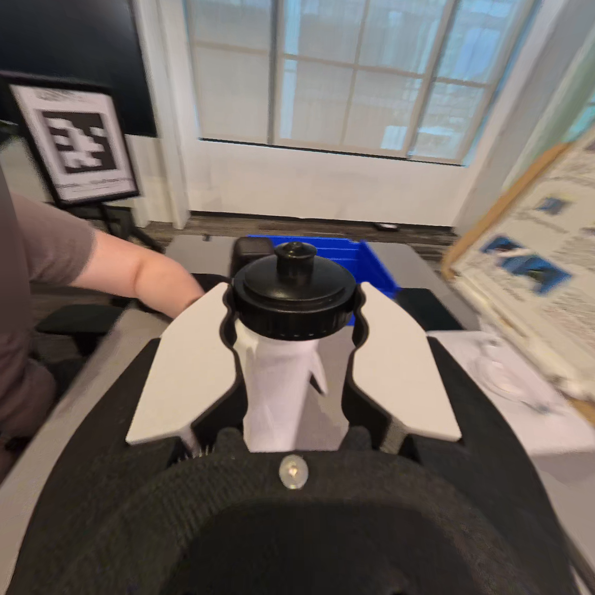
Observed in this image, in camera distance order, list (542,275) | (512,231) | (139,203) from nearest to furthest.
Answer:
1. (542,275)
2. (512,231)
3. (139,203)

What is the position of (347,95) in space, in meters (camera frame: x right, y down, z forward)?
(0.491, -1.978, 2.449)

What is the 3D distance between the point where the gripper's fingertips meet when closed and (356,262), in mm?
513

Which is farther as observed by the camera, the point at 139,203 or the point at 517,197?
the point at 139,203

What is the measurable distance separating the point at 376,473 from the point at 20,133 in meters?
1.002

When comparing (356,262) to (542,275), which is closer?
(542,275)

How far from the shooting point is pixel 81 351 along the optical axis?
63.4 centimetres

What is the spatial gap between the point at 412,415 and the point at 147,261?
50.1 cm

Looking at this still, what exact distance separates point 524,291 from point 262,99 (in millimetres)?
2869

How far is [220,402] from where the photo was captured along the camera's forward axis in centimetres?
6.8

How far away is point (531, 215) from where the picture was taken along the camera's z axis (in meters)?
0.350

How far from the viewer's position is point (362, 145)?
2708 mm

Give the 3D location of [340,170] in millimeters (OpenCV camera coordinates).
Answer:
(477, -1413, 2773)

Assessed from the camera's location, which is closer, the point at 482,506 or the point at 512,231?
the point at 482,506

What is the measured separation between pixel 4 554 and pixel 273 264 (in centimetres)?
36.3

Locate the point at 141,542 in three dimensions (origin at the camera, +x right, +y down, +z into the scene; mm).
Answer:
(-26, 41, 41)

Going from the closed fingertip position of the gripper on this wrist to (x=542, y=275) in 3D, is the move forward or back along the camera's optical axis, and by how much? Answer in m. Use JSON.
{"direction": "forward", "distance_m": 0.170}

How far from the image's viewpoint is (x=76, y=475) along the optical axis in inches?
2.09

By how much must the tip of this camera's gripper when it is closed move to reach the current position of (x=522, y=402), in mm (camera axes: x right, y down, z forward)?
(358, 173, 251)

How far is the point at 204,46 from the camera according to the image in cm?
214.5

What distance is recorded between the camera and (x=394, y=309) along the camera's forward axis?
4.19 inches

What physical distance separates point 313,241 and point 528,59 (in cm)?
348.0

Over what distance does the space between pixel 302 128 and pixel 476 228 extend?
2696mm

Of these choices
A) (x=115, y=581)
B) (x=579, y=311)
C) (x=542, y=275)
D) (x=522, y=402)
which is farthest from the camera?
(x=522, y=402)

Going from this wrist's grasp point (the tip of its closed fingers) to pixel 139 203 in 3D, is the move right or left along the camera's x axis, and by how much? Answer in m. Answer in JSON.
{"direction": "left", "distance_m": 1.562}

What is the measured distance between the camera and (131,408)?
66 millimetres

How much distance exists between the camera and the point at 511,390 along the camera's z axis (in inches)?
15.91
